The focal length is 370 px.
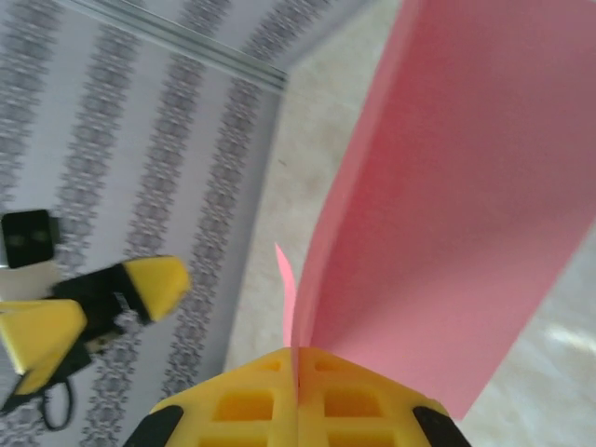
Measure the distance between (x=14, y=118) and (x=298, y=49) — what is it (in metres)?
0.53

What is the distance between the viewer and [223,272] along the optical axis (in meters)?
0.79

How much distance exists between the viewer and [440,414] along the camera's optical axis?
2.37 inches

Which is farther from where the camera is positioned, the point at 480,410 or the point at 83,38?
the point at 83,38

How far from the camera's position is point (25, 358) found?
7.10 inches

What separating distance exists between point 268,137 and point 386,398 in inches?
32.01

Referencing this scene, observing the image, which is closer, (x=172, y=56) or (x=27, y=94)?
(x=27, y=94)

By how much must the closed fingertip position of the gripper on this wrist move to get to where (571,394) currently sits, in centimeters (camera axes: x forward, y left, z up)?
(12.5, -16.4, -6.5)

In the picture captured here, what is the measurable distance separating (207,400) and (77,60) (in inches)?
32.08

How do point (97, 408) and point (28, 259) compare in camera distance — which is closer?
point (28, 259)

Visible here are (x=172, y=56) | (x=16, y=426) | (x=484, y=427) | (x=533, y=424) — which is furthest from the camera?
(x=172, y=56)

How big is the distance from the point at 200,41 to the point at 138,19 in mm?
125

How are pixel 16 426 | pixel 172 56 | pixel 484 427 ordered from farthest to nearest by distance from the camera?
pixel 172 56 > pixel 16 426 > pixel 484 427

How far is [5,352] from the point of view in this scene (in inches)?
6.98

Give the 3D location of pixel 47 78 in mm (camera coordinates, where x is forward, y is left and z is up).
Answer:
(664, 459, 273)

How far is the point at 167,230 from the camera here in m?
0.75

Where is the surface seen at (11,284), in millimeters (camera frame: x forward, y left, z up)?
(249, 197, -39)

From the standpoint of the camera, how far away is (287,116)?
29.03 inches

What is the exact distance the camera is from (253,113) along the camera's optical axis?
829mm

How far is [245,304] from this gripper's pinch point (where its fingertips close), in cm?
63.3

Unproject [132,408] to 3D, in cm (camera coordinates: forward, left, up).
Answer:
(71.1, 32.5, -35.5)

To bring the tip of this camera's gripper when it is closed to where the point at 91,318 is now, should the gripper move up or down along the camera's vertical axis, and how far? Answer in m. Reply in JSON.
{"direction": "down", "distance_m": 0.035}

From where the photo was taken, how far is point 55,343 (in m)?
0.19

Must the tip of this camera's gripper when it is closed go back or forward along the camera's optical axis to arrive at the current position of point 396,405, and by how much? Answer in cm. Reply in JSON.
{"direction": "back", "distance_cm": 3.0}

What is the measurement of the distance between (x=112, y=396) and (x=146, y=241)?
0.30 metres

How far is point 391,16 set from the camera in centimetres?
48.3
